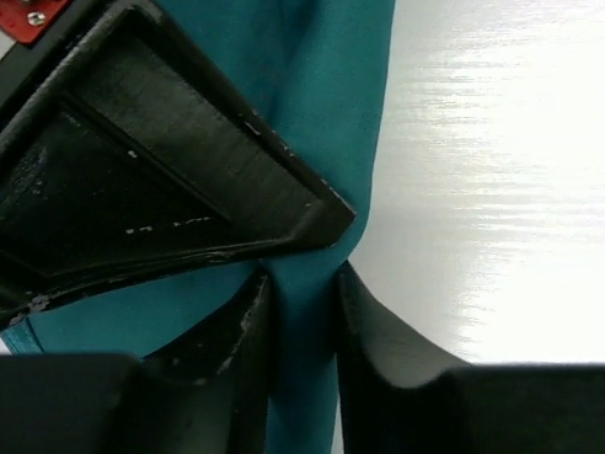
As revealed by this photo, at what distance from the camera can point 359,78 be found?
0.439 feet

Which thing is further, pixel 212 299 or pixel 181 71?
pixel 212 299

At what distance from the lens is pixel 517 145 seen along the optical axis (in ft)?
0.452

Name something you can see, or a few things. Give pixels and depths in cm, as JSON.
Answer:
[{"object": "tabletop", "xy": [546, 160], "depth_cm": 13.6}]

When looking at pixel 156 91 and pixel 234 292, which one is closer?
pixel 156 91

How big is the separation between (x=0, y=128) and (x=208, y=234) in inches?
1.85

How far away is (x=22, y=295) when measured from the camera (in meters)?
0.091

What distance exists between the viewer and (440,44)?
140 mm

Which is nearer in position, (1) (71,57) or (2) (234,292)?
(1) (71,57)

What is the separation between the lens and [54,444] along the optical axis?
3.2cm

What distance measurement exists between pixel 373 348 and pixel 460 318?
2.83 inches

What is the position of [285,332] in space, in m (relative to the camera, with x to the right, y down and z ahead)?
(-0.005, 0.029, 0.135)

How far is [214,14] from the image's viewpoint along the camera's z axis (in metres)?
0.155

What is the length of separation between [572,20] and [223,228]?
11.2 cm

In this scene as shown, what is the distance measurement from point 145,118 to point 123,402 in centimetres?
7.2

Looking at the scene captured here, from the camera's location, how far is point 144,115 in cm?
9.7

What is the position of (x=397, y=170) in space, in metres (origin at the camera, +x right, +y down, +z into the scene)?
(0.029, -0.017, 0.147)

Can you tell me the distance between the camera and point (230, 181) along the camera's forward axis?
11.1 cm
